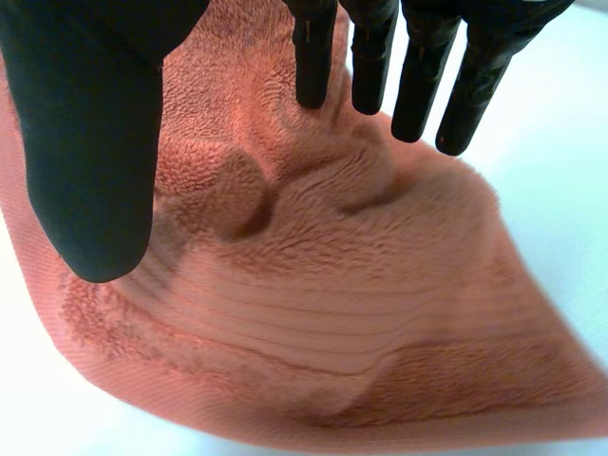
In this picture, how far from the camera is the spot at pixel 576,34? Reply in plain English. Seen from the camera, the spot at pixel 576,34 lies at a depth of 43.1 cm.
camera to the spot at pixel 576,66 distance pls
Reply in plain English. The camera is separated from the spot at pixel 576,66 by 38.7 cm.
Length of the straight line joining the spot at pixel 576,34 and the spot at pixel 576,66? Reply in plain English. A straight line from the spot at pixel 576,34 to the spot at pixel 576,66 would be 7.8 cm long.
